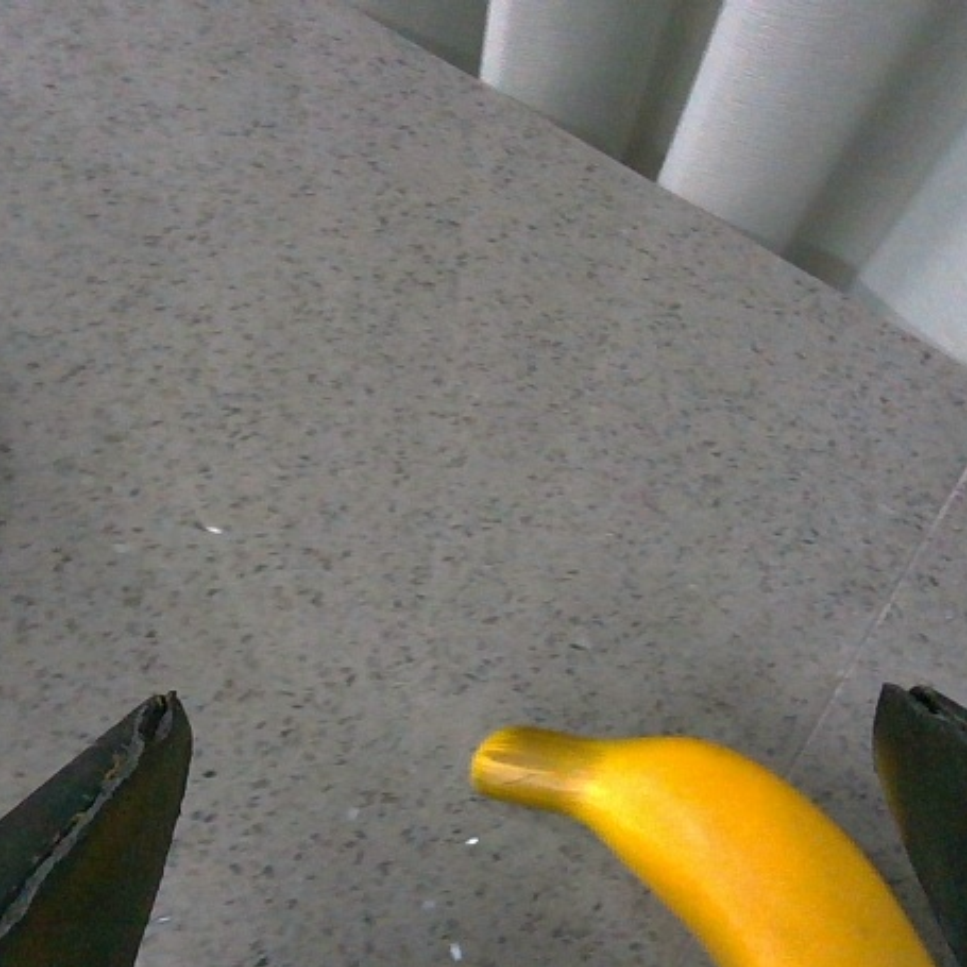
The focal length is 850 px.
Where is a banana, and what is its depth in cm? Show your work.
Pixel: (742, 872)
Endpoints: (684, 923), (798, 791)
Size in pixels = √((798 - 684)² + (923 - 791)²) = 174 px
Real size ≈ 3.6 cm
Distance = focal length × real size / size in pixels = 850 × 3.6 / 174 = 17.6 cm
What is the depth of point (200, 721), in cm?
20.4
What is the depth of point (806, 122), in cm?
27.1
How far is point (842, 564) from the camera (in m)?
0.237
